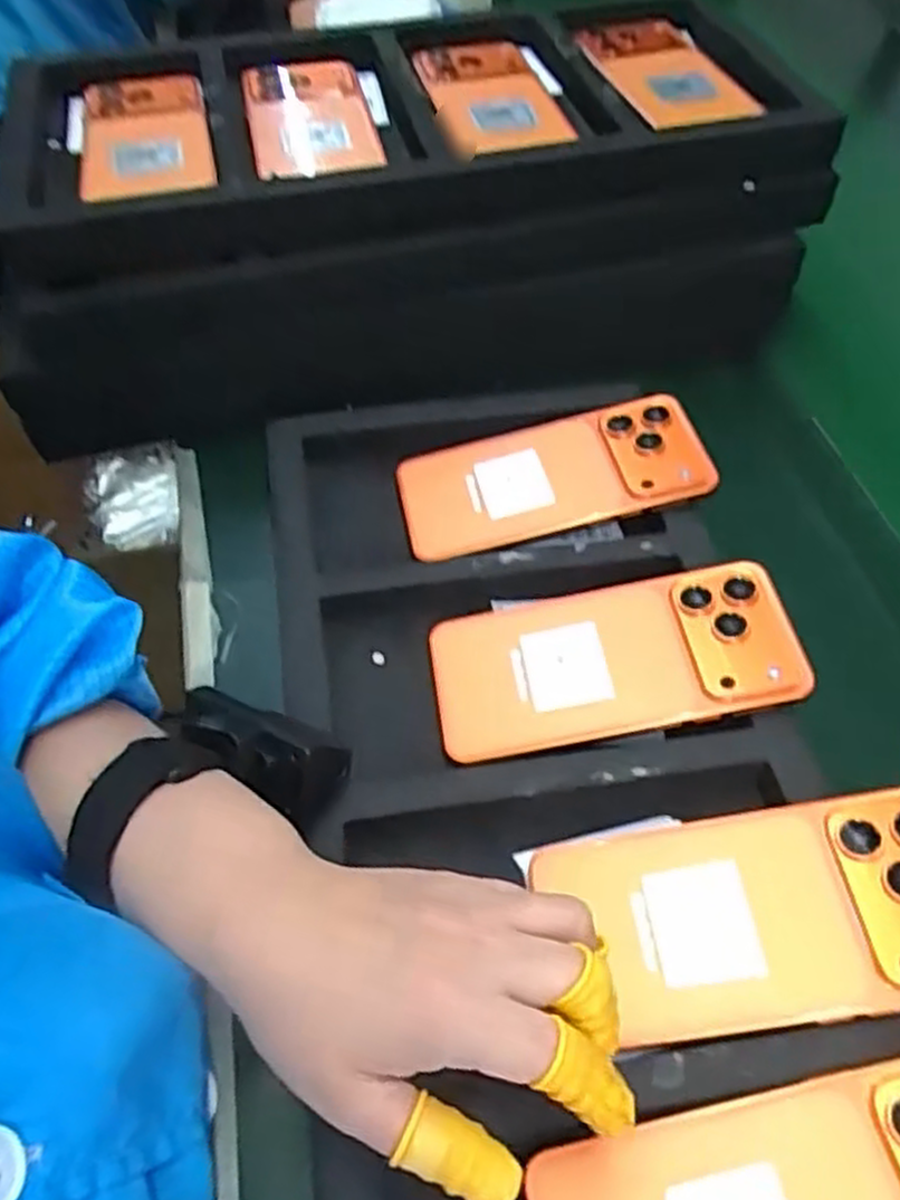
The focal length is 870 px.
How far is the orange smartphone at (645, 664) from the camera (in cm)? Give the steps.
Edges: (435, 696), (795, 628)
Actual size across the line of sight: about 16.9 cm
Size in the image = sqrt((795 - 435)^2 + (696 - 628)^2) = 366 px
Depth = focal length * actual size / size in the image = 870 * 16.9 / 366 = 40.2 cm
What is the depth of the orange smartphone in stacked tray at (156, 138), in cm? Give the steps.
Edges: (81, 151), (213, 151)
Actual size across the line of sight: about 7.9 cm
Size in the image = 213 - 81 = 132 px
Depth = focal length * actual size / size in the image = 870 * 7.9 / 132 = 52.1 cm
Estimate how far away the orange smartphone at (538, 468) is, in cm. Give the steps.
Edges: (404, 522), (703, 443)
Actual size across the line of sight: about 16.9 cm
Size in the image = sqrt((703 - 404)^2 + (522 - 443)^2) = 309 px
Depth = focal length * actual size / size in the image = 870 * 16.9 / 309 = 47.6 cm
